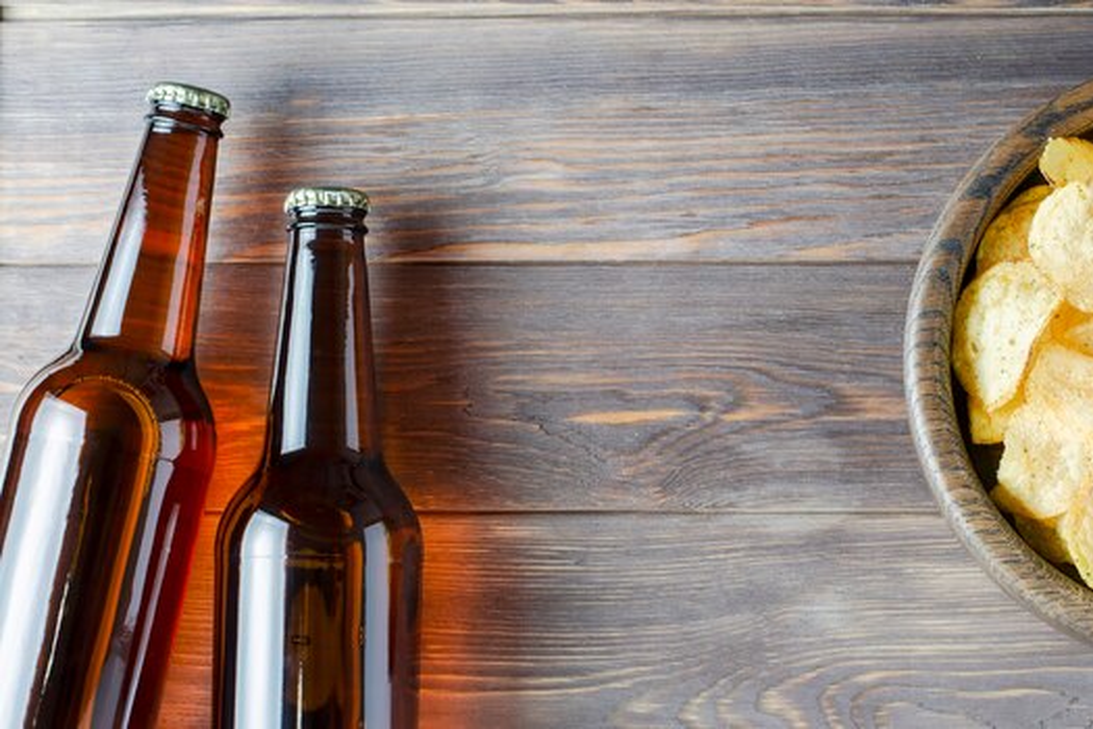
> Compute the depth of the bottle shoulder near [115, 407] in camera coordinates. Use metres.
0.661
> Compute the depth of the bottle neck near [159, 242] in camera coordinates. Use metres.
0.663
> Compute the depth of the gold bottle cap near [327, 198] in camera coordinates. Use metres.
0.671
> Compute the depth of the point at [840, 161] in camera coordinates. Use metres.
0.722
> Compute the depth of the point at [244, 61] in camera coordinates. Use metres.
0.732
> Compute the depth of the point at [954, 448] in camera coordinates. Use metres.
0.653
